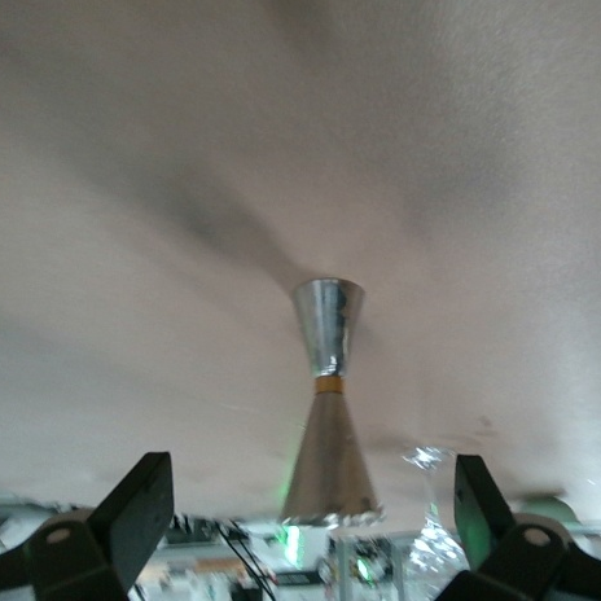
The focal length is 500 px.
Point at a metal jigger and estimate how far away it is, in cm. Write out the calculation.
Position in the image: (330, 487)
Opposite edges: (331, 526), (340, 280)
Apparent size = √((340 - 331)² + (526 - 280)²) = 246 px
Physical size ≈ 11.8 cm
Distance = focal length × physical size / apparent size = 500 × 11.8 / 246 = 24.0 cm
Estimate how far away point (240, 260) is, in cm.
24.2
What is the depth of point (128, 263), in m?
0.241
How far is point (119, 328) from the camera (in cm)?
30.0
